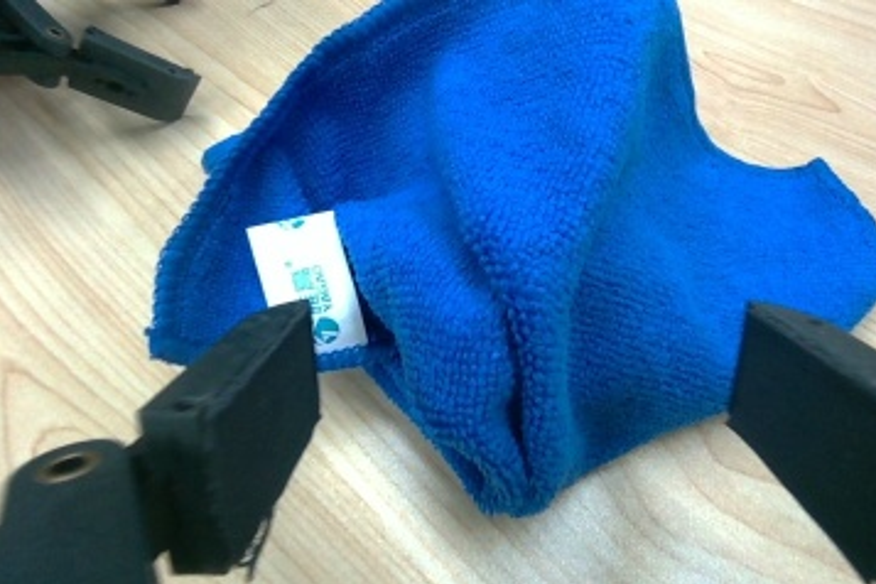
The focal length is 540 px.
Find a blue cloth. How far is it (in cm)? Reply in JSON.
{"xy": [568, 239], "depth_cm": 10.7}
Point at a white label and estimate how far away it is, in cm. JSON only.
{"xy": [295, 244], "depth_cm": 13.4}
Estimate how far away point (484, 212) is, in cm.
11.2
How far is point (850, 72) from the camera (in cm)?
22.9
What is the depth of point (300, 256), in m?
0.13
